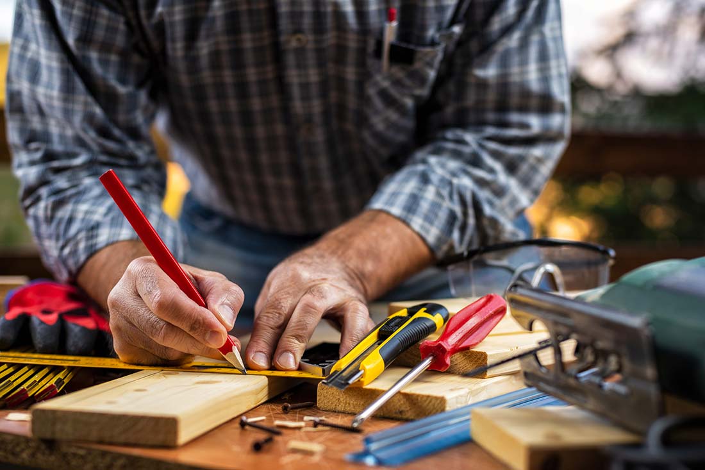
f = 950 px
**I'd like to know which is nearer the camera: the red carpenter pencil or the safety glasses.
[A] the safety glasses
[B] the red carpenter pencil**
B

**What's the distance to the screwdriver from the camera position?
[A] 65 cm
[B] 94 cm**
A

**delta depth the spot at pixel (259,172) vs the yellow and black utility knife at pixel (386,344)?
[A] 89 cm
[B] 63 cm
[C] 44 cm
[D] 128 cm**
C

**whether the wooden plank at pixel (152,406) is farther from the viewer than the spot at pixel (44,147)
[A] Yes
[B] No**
B

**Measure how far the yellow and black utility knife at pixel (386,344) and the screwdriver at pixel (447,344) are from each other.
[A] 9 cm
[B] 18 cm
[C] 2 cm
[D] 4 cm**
D

